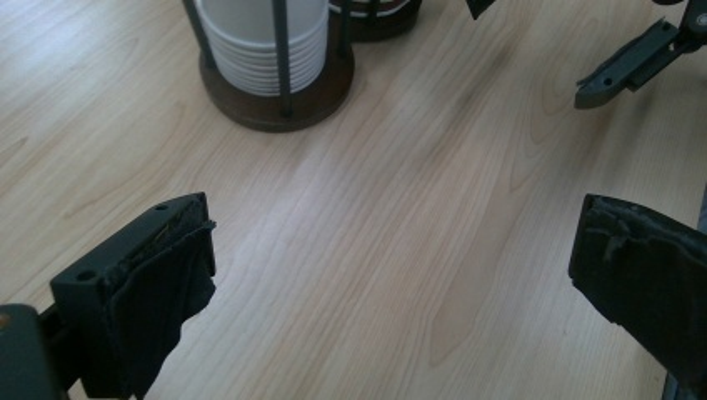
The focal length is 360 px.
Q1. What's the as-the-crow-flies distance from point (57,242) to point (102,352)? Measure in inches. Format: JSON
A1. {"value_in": 7.6}

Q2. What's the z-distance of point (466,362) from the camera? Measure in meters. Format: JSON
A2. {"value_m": 0.205}

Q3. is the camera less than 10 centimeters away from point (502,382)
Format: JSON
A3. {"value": false}

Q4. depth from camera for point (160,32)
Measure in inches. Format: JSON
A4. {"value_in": 10.5}

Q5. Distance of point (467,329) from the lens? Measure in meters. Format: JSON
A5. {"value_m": 0.212}

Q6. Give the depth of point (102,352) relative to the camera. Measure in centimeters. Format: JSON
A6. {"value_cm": 5.9}

